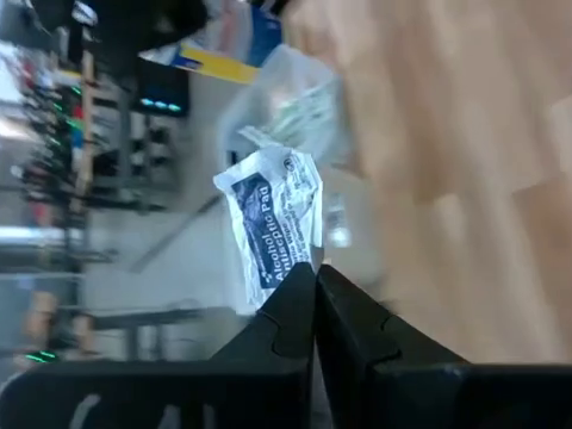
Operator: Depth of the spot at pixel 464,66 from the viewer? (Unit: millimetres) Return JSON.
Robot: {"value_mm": 333}
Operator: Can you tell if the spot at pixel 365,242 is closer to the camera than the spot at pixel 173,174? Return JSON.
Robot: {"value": true}
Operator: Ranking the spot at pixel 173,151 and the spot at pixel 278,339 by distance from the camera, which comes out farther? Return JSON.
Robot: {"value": "spot at pixel 173,151"}
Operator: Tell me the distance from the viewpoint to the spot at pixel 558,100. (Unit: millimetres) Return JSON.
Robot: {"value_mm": 270}
